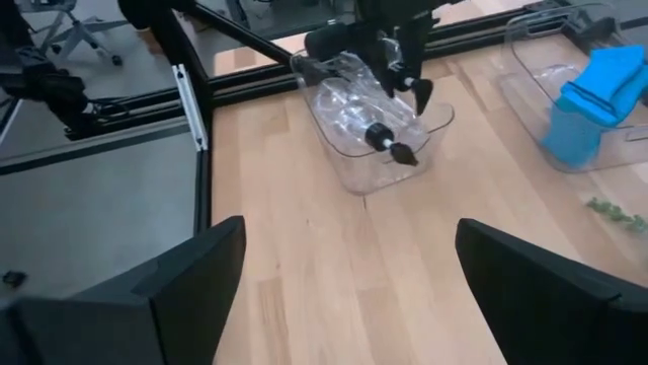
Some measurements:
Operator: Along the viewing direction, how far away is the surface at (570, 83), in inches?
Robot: 17.3
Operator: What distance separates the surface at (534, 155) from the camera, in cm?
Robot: 50.4
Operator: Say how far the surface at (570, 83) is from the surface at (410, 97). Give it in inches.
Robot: 8.4
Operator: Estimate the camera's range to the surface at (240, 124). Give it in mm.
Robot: 641
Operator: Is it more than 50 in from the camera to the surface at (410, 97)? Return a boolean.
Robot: False
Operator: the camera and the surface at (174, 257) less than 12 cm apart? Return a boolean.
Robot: True
